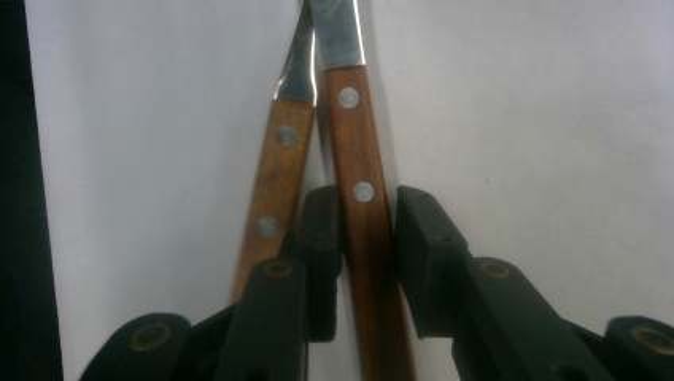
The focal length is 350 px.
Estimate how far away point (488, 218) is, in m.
0.111
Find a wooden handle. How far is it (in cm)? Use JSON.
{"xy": [291, 116], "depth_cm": 9.9}
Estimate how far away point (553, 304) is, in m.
0.109
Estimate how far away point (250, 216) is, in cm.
9.9
